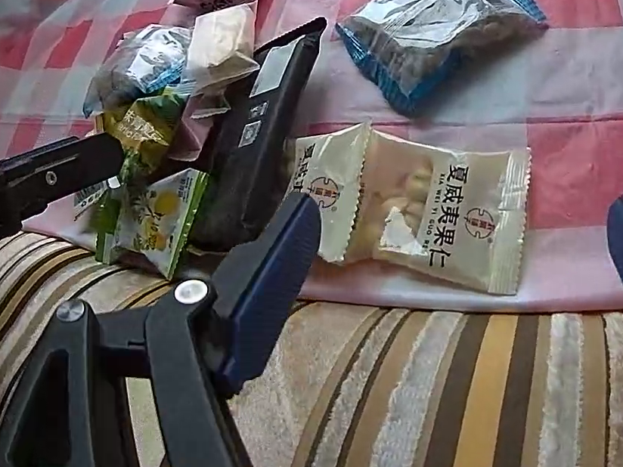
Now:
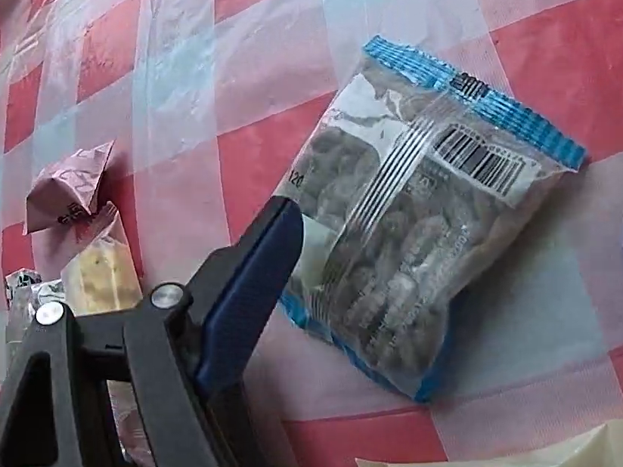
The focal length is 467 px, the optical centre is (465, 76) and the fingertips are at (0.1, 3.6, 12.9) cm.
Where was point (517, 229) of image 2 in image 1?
[499, 35]
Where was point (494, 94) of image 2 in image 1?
out of view
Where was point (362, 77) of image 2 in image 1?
out of view
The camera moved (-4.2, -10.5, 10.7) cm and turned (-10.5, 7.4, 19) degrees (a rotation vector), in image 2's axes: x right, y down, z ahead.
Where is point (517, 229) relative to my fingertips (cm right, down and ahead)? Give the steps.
In image 1: (499, 35)
Lens distortion: small
Without the rotation = (499, 35) rotated by (10.5, -7.4, -19) degrees = (409, -51)
Shift in y = -51 - 229 = -280 px
Pixels from centre = -51 - 76 = -127 px
Depth = (focal length * move down - pixels from centre * move ahead) / shift = (467 * (-10.5) - (-127) * 10.7) / (-280) = (-4903.5 - (-1358.9)) / (-280) = -3544.6 / (-280) = 12.7 cm
Right of the camera ~ 1.5 cm
Down from the camera ~ 4.3 cm
Offset = (right, down, depth) - fingertips = (1.5, 4.3, 12.7) - (0.1, 3.6, 12.9) = (1.4, 0.7, -0.2) cm
Would closing now pinch that exact spot? yes
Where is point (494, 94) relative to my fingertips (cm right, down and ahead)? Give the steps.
In image 1: out of view, so can't triangulate
Depth by eye ~ 14.0 cm
Right of the camera = (x - centre x) * depth / focal length = (494 - 465) * 14.0 / 467 = 0.9 cm
Down from the camera = (y - centre y) * depth / focal length = (94 - 76) * 14.0 / 467 = 0.5 cm
Offset = (right, down, depth) - fingertips = (0.9, 0.5, 14.0) - (0.1, 3.6, 12.9) = (0.8, -3.1, 1.1) cm
Would closing now pinch that exact spot? no
